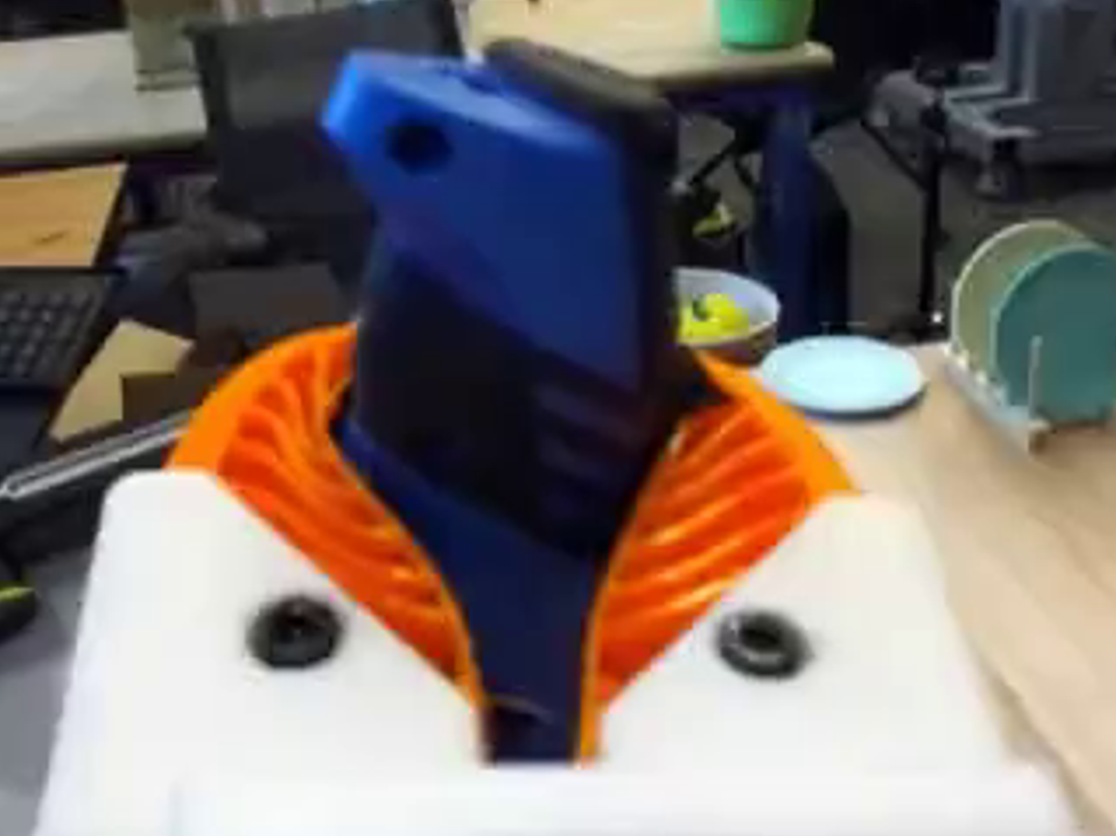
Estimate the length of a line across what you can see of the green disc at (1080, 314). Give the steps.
Actual span ≈ 11.3 cm
Endpoints: (1033, 412), (1112, 252)
Span in the image = √((1112 - 1033)² + (412 - 252)²) = 178 px
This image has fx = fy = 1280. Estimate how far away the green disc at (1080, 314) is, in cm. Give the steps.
Depth = focal length · actual span / span in the image = 1280 · 11.3 / 178 = 81.3 cm
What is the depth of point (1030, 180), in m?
3.62
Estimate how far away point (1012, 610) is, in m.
0.67
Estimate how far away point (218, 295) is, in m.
1.27
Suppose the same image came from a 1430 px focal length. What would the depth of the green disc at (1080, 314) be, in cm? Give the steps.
Depth = focal length · actual span / span in the image = 1430 · 11.3 / 178 = 90.8 cm
